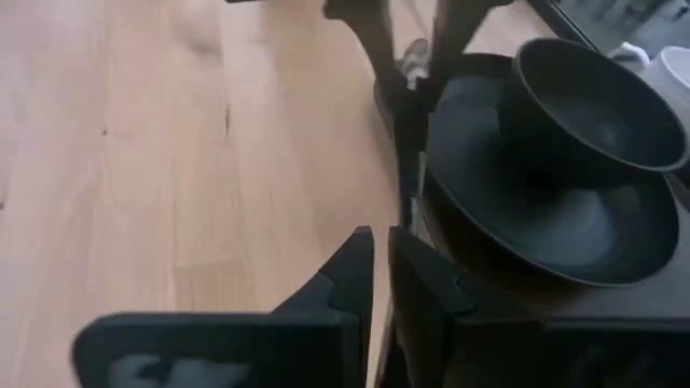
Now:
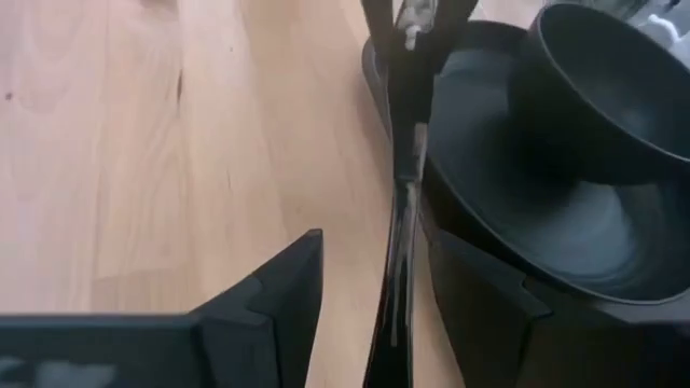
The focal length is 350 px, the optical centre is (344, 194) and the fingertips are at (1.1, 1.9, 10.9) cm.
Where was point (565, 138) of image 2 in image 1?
[545, 152]
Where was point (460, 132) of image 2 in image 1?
[459, 149]
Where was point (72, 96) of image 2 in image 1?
[149, 130]
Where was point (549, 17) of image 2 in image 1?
[527, 54]
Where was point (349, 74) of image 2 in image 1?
[364, 103]
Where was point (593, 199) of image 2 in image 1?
[578, 202]
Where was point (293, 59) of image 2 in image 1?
[316, 92]
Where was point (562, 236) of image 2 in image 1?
[553, 234]
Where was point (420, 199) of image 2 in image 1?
[423, 209]
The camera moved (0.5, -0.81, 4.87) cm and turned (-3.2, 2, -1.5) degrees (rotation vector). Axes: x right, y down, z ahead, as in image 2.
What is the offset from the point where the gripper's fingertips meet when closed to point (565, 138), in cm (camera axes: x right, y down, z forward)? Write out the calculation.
In image 1: (545, 152)
Lens distortion: small
Corrected for the turn = (545, 152) rotated by (3.2, -2, 1.5) degrees = (532, 138)
Disparity in x = 532 - 565 = -33 px
Pixels from centre = 532 - 344 = 188 px
Depth = (focal length × move right - pixels from centre × move ahead) / disparity = (350 × 0.5 - 188 × 4.87) / (-33) = (175 - 915.56) / (-33) = -740.56 / (-33) = 22.4 cm
Right of the camera ≈ 14.3 cm
Down from the camera ≈ -3.6 cm
From the fingertips = (right, down, depth) - fingertips = (14.3, -3.6, 22.4) - (1.1, 1.9, 10.9) = (13.2, -5.5, 11.5) cm
Between the fingers? no
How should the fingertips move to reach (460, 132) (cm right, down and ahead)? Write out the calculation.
In image 1: (459, 149)
Lens distortion: small, but the shift is too small to rely on once the turn is undone
Estimated depth ≈ 27.0 cm
Right of the camera = (x - centre x) × depth / focal length = (460 - 344) × 27.0 / 350 = 8.9 cm
Down from the camera = (y - centre y) × depth / focal length = (132 - 194) × 27.0 / 350 = -4.8 cm
From the fingertips = (right, down, depth) - fingertips = (8.9, -4.8, 27.0) - (1.1, 1.9, 10.9) = (7.8, -6.7, 16.1) cm
Between the fingers? no
